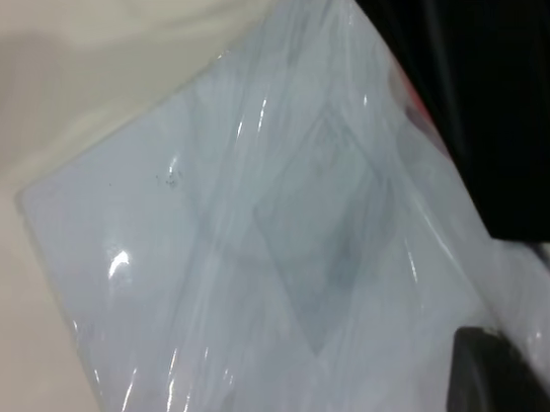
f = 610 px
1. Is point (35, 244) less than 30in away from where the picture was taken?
yes
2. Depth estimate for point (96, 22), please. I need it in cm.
41.3cm
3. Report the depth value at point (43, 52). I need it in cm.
41.3cm
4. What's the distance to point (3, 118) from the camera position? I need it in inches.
15.5in
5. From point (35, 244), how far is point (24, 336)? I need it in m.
0.052m
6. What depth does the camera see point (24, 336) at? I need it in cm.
32.3cm
